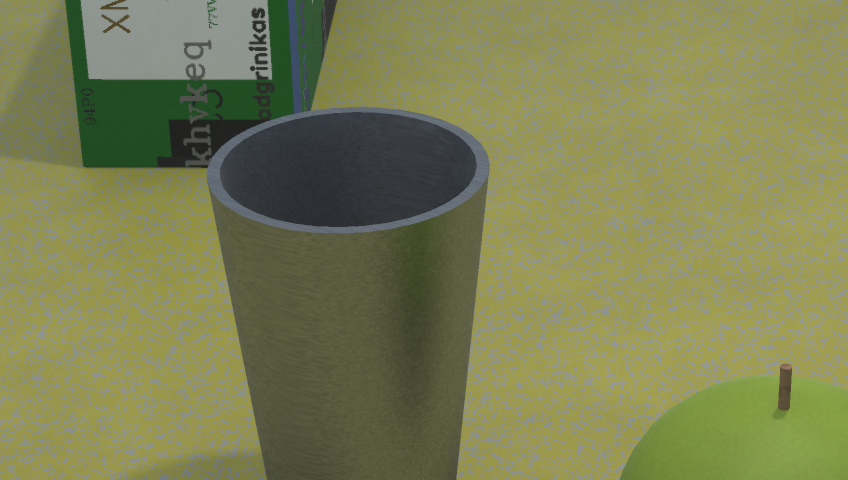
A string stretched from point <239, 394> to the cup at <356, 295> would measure 11.7cm.
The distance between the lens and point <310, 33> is 77.1cm.
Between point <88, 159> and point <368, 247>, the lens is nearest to point <368, 247>.
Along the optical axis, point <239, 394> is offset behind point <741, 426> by 14.0cm.
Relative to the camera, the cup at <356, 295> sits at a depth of 50.8cm.
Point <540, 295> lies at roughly 65.9cm from the camera.
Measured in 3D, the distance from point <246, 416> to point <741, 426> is 17.3cm.
